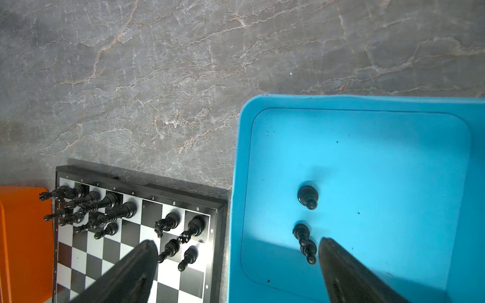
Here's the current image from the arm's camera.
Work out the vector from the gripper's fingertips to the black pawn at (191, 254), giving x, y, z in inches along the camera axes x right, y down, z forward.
(-2.0, 2.4, 4.0)
